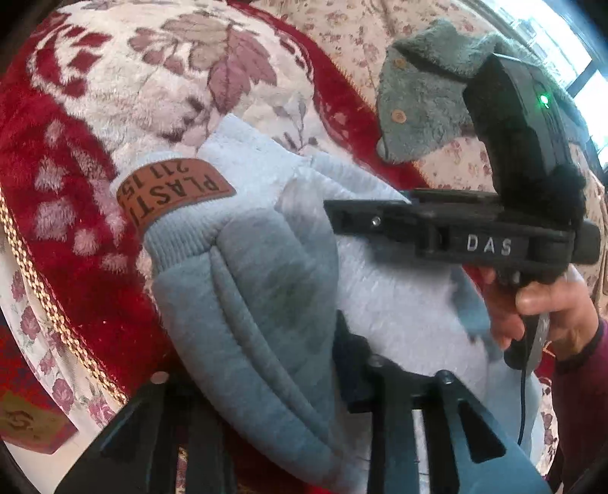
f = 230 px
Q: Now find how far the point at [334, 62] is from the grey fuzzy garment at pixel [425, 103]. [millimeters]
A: 187 mm
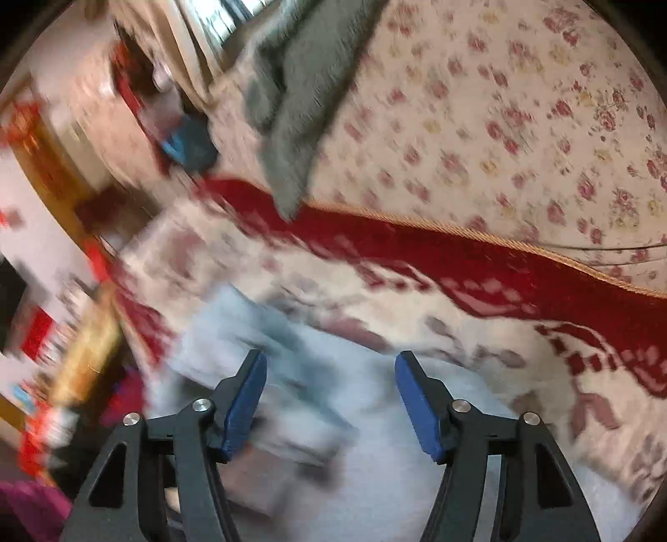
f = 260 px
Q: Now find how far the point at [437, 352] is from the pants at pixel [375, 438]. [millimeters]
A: 119 mm
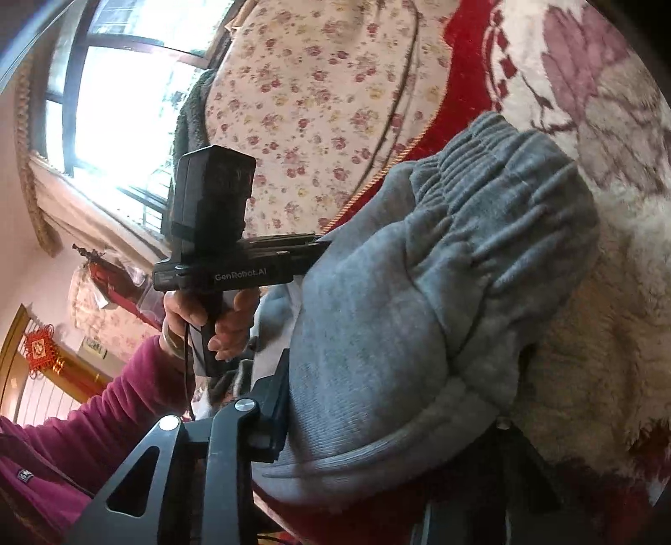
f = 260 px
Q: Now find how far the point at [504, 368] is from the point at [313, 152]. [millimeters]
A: 508 mm
